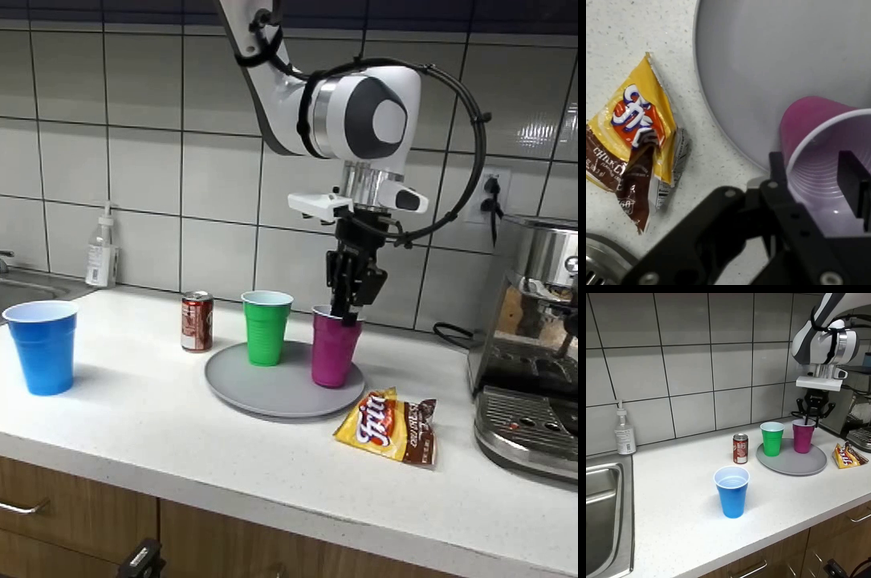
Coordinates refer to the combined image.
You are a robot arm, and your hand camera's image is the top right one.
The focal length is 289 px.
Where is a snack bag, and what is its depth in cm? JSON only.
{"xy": [626, 138], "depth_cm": 25.7}
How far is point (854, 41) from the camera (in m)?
0.26
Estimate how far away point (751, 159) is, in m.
0.28
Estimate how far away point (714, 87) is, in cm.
26.3
